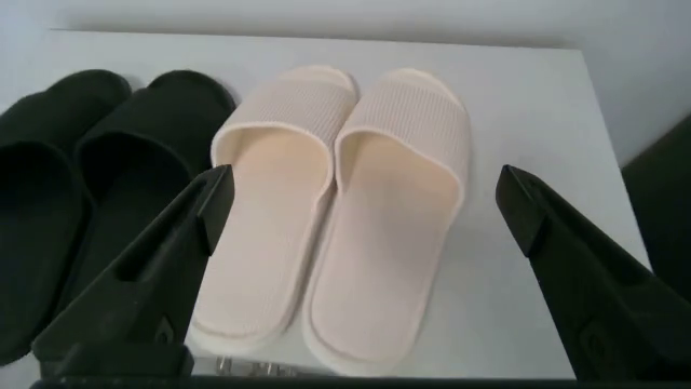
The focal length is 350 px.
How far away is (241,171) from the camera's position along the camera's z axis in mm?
287

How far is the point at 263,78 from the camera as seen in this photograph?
36.9 centimetres

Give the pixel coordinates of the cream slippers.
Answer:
[341,195]

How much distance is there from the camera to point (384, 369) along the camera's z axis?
23.5cm

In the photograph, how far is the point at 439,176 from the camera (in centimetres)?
29.6

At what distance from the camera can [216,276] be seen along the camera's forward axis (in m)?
0.26

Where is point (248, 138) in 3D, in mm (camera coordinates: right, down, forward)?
(-81, -45, 296)

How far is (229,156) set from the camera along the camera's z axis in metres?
0.28

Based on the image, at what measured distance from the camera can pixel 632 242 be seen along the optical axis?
0.28 metres

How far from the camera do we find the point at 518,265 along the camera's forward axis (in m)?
0.27
